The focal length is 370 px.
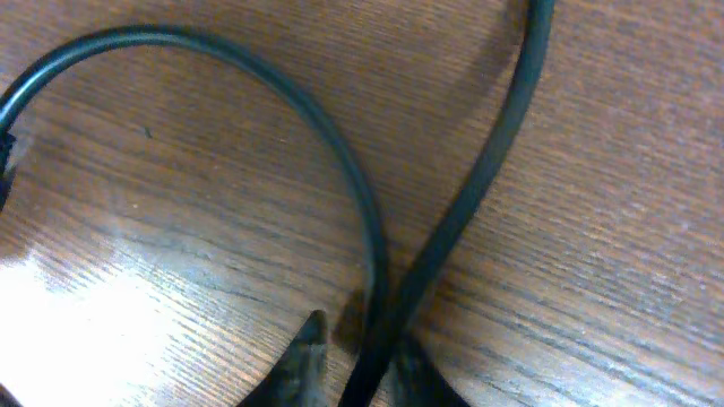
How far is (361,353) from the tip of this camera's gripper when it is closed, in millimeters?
9

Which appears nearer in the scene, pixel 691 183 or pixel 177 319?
pixel 691 183

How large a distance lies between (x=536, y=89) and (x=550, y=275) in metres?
0.047

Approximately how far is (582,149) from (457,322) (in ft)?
0.178

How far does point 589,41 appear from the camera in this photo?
0.090 m

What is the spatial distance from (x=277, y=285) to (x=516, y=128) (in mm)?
78

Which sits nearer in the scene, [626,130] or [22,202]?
[626,130]

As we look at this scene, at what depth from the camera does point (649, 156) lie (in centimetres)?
8.8

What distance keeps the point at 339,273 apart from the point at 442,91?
57 mm

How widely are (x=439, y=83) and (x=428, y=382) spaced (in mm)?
73

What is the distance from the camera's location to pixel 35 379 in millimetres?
124

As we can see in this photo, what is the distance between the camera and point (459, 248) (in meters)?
0.097

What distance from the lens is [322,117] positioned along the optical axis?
103 millimetres

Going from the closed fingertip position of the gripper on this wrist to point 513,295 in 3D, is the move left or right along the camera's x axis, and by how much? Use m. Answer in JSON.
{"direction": "right", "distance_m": 0.040}

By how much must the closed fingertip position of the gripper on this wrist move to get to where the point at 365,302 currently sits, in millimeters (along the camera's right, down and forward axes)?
(2, -7, 7)

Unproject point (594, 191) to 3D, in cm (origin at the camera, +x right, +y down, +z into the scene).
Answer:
(5.9, -0.3, 9.0)

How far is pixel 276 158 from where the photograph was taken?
0.349 feet

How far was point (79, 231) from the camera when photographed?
12.0 centimetres

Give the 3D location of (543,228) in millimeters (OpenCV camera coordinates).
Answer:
(47, 7, 93)

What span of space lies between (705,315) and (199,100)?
14.5cm

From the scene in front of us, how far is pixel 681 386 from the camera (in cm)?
8.7

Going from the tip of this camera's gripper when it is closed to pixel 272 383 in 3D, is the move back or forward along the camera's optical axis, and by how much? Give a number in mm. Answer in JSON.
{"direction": "back", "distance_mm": 33}

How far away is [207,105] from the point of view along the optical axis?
11.1 cm

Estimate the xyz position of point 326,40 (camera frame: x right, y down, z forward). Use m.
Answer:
(-0.009, -0.046, 0.103)

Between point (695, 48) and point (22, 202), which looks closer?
point (695, 48)
